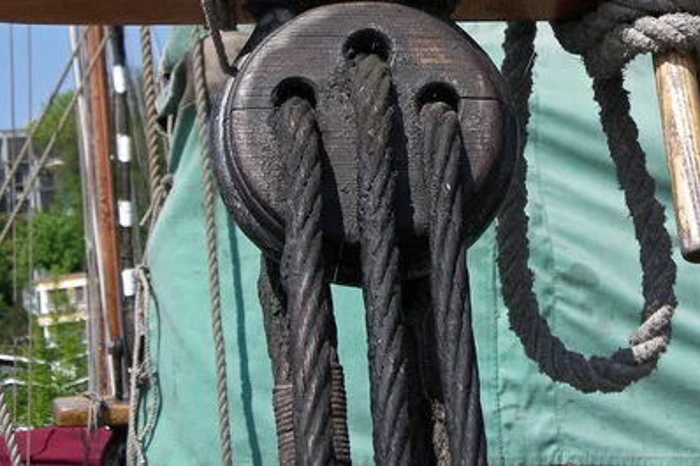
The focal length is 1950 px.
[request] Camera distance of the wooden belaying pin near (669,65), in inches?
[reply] 53 in
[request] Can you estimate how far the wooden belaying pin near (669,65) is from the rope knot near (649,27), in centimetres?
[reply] 3 cm
